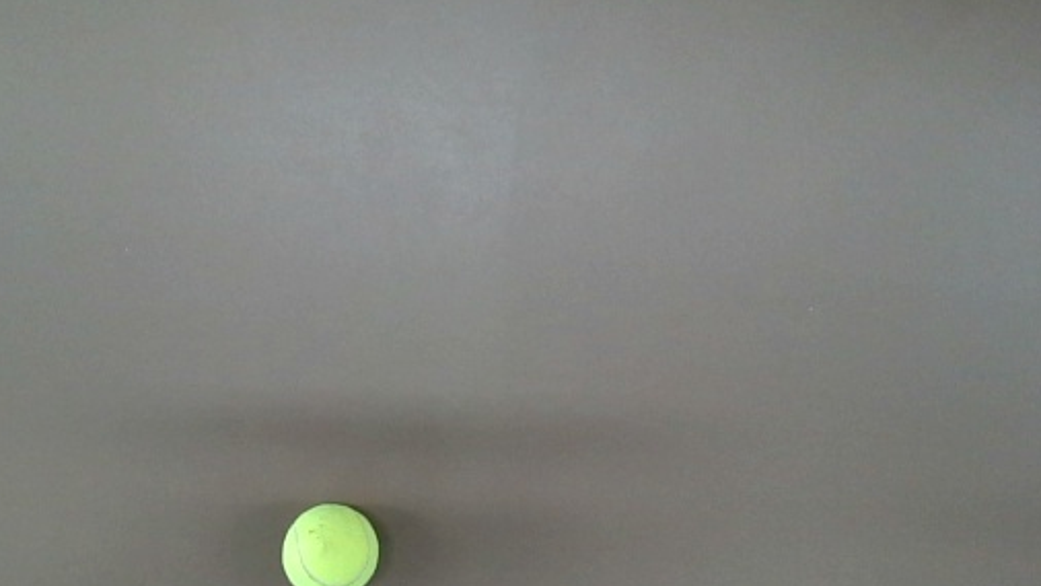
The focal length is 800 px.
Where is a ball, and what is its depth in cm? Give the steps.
Location: (330, 550)
Opposite edges: (282, 553), (377, 553)
Span in the image = 377 − 282 = 95 px
Physical span ≈ 6.3 cm
Distance = focal length × physical span / span in the image = 800 × 6.3 / 95 = 53.1 cm
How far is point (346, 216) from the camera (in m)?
0.56
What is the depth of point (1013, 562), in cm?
58.8
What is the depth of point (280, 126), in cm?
55.5
